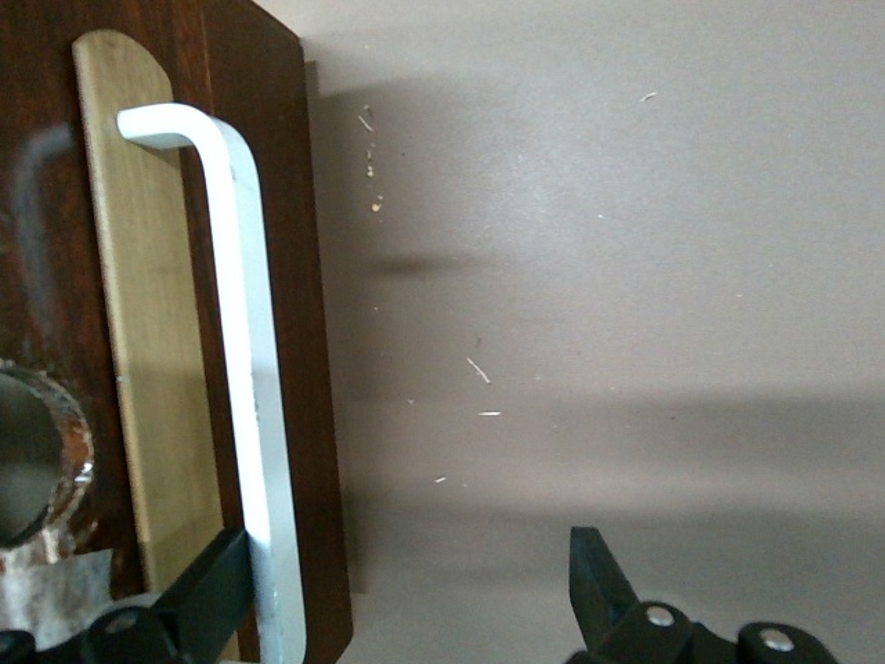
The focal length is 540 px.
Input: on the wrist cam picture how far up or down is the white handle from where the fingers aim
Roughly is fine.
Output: up by 12 centimetres
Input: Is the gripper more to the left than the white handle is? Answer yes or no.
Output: no
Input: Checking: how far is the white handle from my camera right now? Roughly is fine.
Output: 15 centimetres
